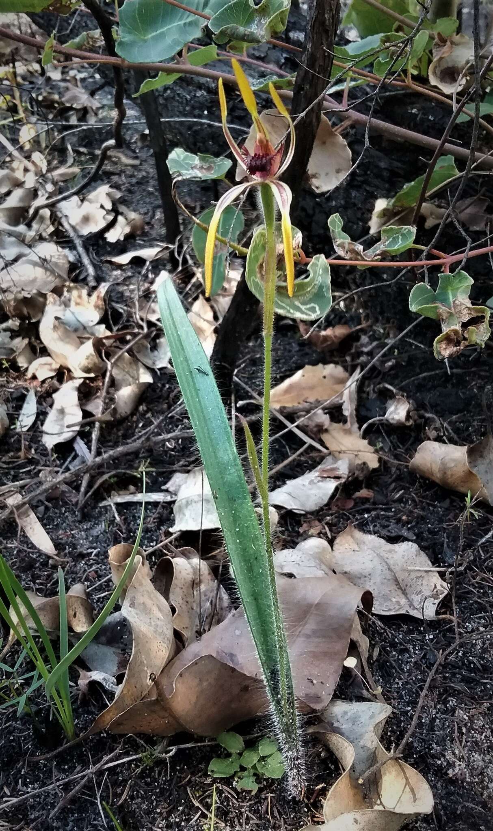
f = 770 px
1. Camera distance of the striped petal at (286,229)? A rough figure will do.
22 centimeters.
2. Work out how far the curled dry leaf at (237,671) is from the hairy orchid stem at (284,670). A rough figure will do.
3 centimeters.
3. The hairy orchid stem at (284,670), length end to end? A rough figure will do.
23 centimeters.
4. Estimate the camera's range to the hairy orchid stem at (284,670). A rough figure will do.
29 centimeters.
